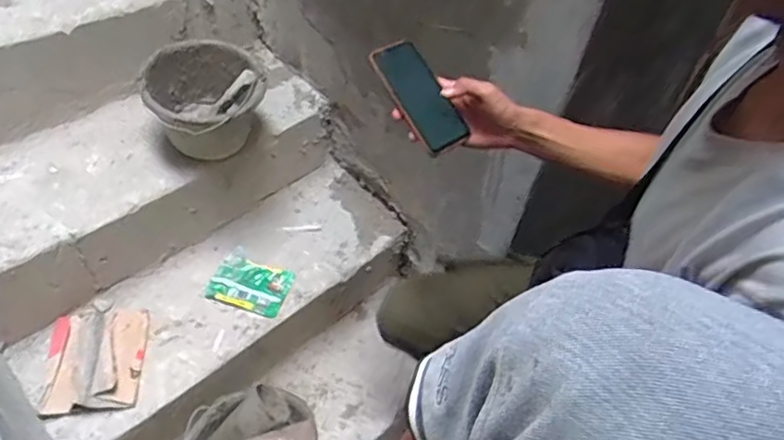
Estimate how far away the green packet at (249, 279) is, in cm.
123.5
